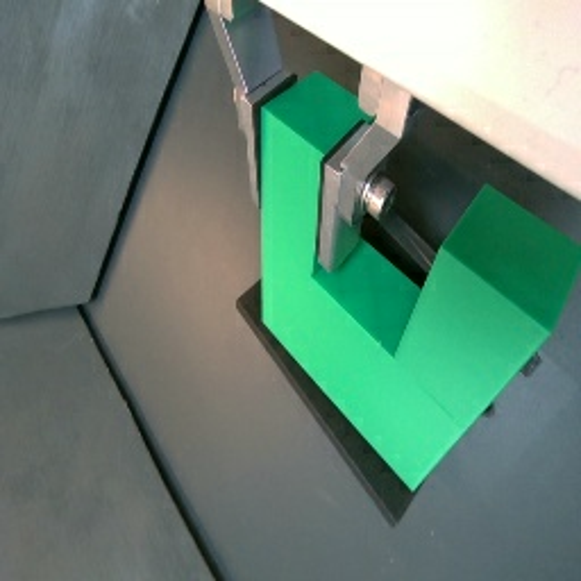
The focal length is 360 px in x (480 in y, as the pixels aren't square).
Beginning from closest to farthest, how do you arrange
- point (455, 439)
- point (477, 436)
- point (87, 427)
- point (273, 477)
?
point (455, 439) < point (477, 436) < point (273, 477) < point (87, 427)

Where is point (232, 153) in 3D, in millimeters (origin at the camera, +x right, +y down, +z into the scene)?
(-37, -74, 253)

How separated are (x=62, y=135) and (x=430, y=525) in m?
0.330

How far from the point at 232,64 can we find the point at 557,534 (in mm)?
208

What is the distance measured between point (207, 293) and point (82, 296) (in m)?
0.144

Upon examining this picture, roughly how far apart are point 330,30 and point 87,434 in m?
0.313

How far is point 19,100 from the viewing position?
0.880 feet

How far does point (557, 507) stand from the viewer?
0.163 meters

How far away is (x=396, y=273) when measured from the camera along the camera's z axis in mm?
149

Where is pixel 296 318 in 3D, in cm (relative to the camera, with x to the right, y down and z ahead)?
(0.6, 1.0, 16.7)

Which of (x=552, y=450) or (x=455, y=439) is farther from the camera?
(x=552, y=450)

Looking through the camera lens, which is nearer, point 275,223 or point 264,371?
point 275,223

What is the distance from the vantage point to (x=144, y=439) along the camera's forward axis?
0.308m

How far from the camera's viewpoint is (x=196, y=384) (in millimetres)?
276

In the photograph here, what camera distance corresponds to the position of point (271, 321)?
0.186 meters

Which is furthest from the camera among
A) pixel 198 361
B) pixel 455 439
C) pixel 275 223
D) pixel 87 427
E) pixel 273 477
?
pixel 87 427

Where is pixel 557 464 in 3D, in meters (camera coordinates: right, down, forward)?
(0.127, 0.061, 0.163)

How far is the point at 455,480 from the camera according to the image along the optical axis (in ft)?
0.607

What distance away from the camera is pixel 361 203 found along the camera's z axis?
112 millimetres

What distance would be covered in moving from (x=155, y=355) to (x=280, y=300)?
17.1 centimetres

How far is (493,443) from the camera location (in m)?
0.176

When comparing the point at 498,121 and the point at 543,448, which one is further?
the point at 543,448

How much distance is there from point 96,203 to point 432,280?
0.289 m
